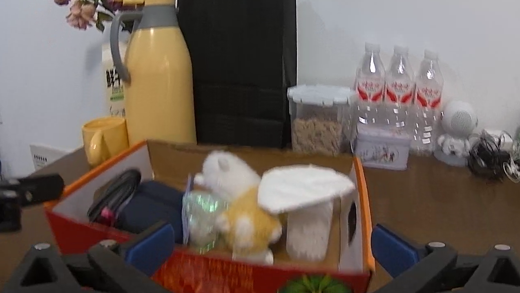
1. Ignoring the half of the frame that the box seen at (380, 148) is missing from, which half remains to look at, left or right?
right
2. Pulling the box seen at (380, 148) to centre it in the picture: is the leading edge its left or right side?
left
